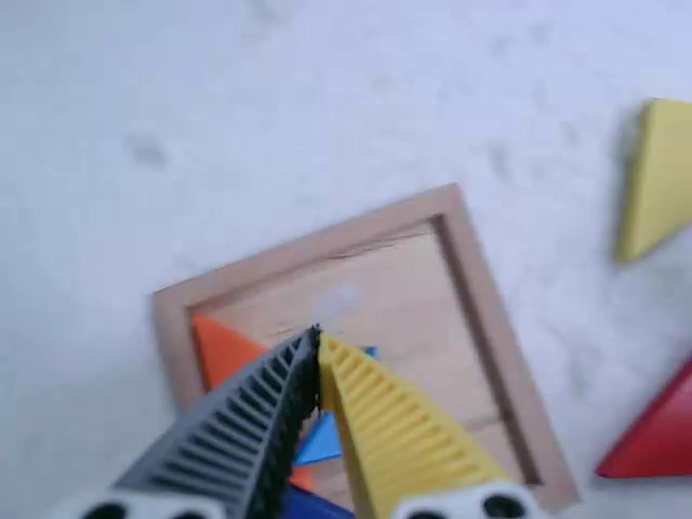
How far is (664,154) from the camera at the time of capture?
21.2cm

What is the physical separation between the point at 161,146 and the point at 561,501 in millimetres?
229

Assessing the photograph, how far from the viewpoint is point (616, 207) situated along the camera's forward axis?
214 mm

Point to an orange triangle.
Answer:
(222, 356)

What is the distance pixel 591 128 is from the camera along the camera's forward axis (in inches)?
8.71

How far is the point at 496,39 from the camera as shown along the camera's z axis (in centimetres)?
23.7

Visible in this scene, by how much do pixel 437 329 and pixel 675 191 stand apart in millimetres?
117

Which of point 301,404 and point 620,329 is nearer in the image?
point 301,404

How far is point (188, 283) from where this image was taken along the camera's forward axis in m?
0.214

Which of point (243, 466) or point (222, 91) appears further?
point (222, 91)

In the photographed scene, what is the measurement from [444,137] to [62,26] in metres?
0.204

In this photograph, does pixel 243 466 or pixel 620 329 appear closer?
pixel 243 466

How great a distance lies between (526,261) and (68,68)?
0.783ft

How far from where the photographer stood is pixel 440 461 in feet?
0.287

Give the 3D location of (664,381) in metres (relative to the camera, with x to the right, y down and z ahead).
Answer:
(0.131, 0.049, 0.201)

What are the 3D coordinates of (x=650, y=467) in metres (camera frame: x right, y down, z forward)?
(0.117, 0.079, 0.188)

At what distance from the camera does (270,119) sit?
8.97 inches

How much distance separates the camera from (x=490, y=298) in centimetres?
20.3
